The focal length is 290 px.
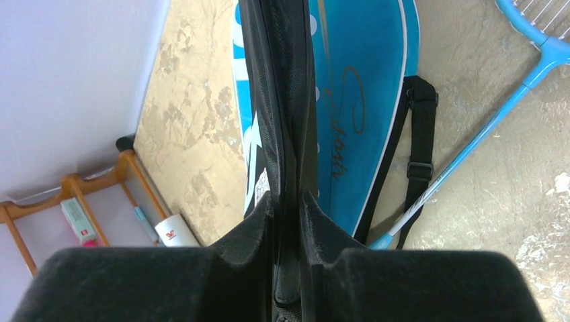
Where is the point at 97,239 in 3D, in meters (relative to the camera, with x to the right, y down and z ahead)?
(-0.498, 0.190, 0.747)

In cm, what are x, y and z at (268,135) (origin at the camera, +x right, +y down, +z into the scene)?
(-1.0, -1.4, 13.2)

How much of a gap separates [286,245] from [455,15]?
233 mm

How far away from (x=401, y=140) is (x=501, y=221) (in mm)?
114

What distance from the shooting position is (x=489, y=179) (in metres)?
0.256

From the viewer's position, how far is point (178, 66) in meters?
0.519

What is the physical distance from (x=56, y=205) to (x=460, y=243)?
37.20 inches

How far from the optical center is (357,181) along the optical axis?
0.333 metres

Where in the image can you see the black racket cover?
(279, 100)

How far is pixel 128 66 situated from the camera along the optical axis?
56.8cm

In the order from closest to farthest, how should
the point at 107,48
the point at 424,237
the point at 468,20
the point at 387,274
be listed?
the point at 387,274 → the point at 468,20 → the point at 424,237 → the point at 107,48

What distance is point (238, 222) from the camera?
1.838ft

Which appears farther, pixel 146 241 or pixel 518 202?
pixel 146 241

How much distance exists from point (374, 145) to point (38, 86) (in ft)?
1.811

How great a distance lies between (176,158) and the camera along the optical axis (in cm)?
64.7

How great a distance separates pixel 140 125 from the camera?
71.3cm

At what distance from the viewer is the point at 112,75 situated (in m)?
0.565

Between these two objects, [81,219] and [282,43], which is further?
[81,219]
